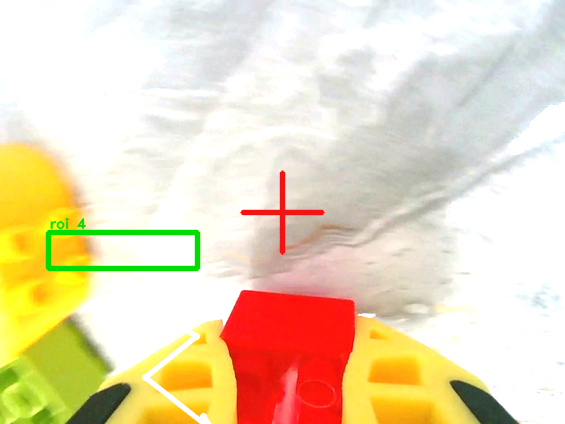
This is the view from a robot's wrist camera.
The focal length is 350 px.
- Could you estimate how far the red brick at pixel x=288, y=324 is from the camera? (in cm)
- Its depth is about 8.2 cm.
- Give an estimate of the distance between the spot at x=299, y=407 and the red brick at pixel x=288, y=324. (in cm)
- About 1.8 cm, straight-line.
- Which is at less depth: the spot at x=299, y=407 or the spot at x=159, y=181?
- Should be the spot at x=299, y=407.
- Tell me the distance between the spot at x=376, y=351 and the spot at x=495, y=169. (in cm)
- 5.1 cm or so.
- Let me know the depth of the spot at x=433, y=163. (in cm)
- 8.4 cm.
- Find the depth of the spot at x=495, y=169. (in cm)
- The camera is 8.2 cm from the spot at x=495, y=169.
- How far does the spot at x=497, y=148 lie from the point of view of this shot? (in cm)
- The depth is 8.0 cm.
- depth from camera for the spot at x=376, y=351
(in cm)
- The camera is 7.3 cm from the spot at x=376, y=351.
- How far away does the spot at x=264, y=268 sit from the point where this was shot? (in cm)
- The depth is 10.4 cm.
